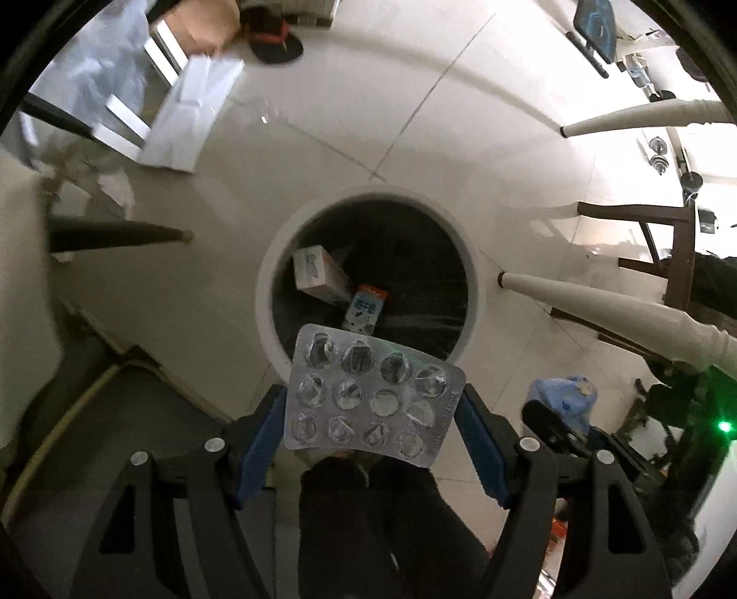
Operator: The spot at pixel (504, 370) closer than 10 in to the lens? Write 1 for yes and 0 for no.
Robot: 0
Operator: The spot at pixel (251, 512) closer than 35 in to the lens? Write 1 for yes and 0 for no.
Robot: 1
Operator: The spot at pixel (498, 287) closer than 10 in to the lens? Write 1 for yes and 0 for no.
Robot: 0
